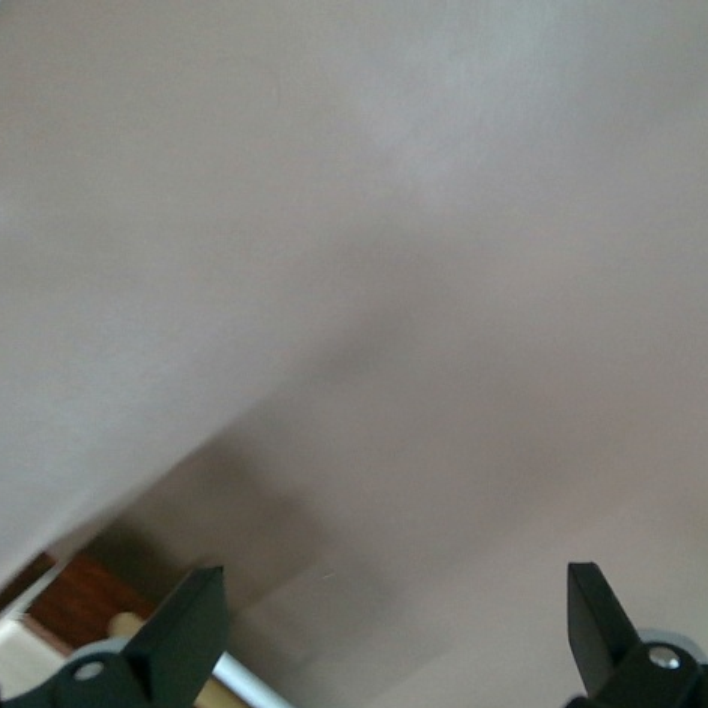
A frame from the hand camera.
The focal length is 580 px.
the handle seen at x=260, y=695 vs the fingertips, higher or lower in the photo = lower
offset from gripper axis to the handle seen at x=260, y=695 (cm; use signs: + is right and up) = -13.5, -25.7
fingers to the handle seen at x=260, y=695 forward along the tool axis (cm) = 29.7
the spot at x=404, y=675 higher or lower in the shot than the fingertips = lower
